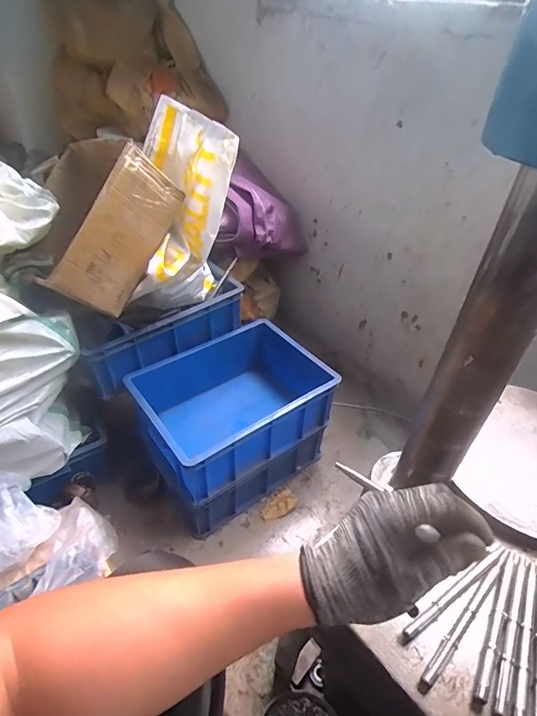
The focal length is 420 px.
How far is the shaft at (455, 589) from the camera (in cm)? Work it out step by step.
Edge pixels: (401, 640), (504, 547)
Physical size ≈ 15.2 cm
Apparent size = √((504 − 401)² + (640 − 547)²) = 139 px
Depth = focal length × physical size / apparent size = 420 × 15.2 / 139 = 45.9 cm
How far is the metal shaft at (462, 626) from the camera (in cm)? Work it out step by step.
Edge pixels: (505, 550), (421, 693)
Physical size ≈ 17.5 cm
Apparent size = √((505 − 421)² + (693 − 550)²) = 166 px
Depth = focal length × physical size / apparent size = 420 × 17.5 / 166 = 44.3 cm
